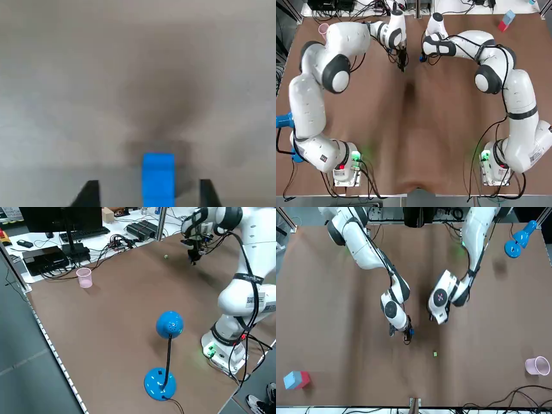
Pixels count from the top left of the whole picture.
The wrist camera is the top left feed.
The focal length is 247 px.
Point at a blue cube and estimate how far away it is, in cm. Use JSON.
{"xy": [159, 185], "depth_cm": 13.7}
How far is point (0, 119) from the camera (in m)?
0.158
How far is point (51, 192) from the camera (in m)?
0.177
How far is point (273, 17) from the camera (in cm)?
13.4
